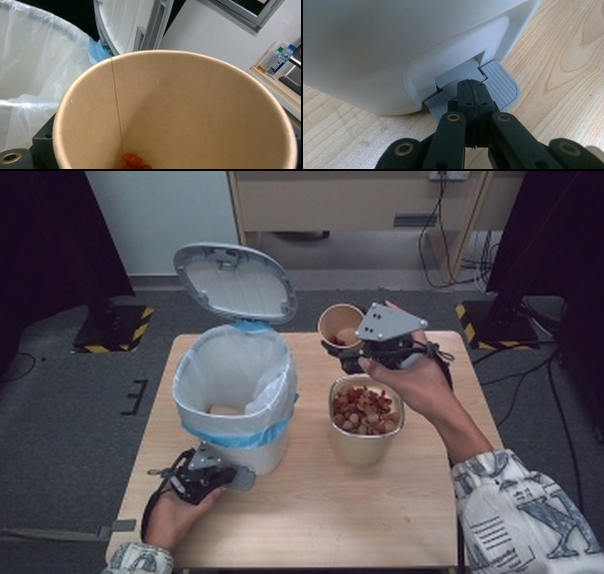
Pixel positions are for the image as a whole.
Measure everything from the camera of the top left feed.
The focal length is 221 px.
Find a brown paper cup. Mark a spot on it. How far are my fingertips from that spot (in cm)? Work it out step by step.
Where the fingertips would meet: pixel (158, 110), depth ~ 11.2 cm
Brown paper cup: pixel (174, 132), depth ~ 13.2 cm
Ahead = object depth - fingertip depth = 13.2 - 11.2 = 2.0 cm
Right of the fingertips ~ 1.1 cm
Down from the fingertips ~ 1.4 cm
Straight-line distance = sqrt(ahead**2 + right**2 + down**2) = sqrt(2.0**2 + 1.1**2 + 1.4**2) = 2.7 cm
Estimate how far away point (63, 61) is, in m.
0.270
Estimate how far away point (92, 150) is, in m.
0.095
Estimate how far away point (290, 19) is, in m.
1.186
